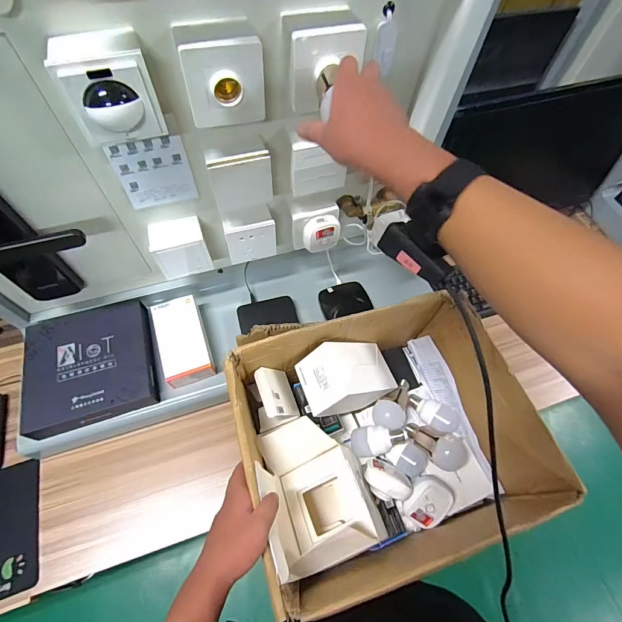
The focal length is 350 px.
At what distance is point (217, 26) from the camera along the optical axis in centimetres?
39.1

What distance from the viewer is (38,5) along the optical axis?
33.2 cm

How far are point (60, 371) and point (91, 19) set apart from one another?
1.706 feet

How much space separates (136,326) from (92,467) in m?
0.279

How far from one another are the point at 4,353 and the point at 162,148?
62.5cm

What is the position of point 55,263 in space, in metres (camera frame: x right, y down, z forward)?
(-0.419, -0.079, 0.573)

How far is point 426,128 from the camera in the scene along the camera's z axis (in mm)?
523

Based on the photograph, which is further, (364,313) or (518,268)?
(364,313)

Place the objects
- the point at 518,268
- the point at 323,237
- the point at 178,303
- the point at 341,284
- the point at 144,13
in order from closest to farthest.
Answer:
the point at 518,268 < the point at 144,13 < the point at 323,237 < the point at 178,303 < the point at 341,284

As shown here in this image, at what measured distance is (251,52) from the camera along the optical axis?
0.371m

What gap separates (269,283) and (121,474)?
0.472m

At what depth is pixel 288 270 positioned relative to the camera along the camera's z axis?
77.6cm

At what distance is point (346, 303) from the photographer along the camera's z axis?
76.0 cm

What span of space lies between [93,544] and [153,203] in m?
0.594

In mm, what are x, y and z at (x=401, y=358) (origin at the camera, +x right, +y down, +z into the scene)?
(187, 97, 726)

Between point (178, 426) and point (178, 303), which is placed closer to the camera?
point (178, 303)

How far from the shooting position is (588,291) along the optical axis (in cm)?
20.8

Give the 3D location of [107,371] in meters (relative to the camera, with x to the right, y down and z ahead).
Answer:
(-0.360, 0.106, 0.620)

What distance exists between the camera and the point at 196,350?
0.643 metres

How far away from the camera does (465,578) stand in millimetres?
573

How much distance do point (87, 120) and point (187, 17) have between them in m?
0.156

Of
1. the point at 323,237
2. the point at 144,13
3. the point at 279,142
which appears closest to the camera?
the point at 144,13

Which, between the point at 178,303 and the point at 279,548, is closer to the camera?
the point at 279,548
